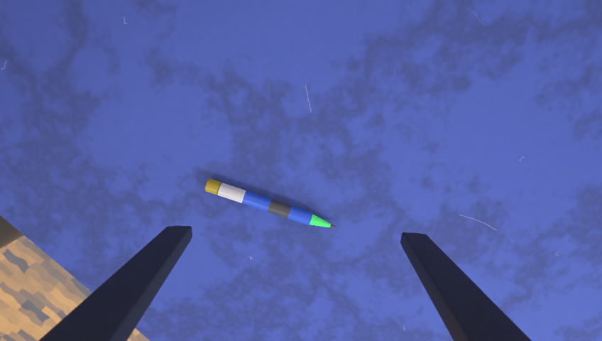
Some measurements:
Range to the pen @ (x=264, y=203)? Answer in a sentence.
Looking through the camera, the pen @ (x=264, y=203) is about 22.5 cm away.

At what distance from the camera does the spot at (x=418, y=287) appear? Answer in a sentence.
The camera is separated from the spot at (x=418, y=287) by 25.4 cm.

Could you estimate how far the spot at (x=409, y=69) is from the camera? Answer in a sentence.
In this image, the depth of the spot at (x=409, y=69) is roughly 20.7 cm.

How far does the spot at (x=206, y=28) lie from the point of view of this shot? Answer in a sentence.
In camera coordinates, the spot at (x=206, y=28) has a depth of 20.1 cm.

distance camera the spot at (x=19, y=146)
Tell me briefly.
The camera depth at the spot at (x=19, y=146) is 22.5 cm.

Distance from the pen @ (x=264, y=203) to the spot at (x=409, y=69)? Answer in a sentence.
A straight line from the spot at (x=409, y=69) to the pen @ (x=264, y=203) would be 13.5 cm long.

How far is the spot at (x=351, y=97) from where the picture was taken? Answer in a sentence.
The distance between the lens and the spot at (x=351, y=97) is 21.2 cm.

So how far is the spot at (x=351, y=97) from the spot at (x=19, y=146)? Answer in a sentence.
The distance of the spot at (x=351, y=97) from the spot at (x=19, y=146) is about 24.0 cm.

